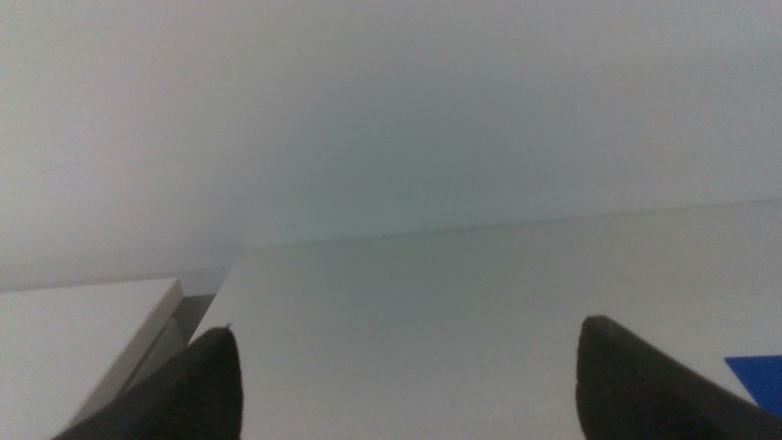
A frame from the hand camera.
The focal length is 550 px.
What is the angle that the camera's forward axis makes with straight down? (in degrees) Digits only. 67
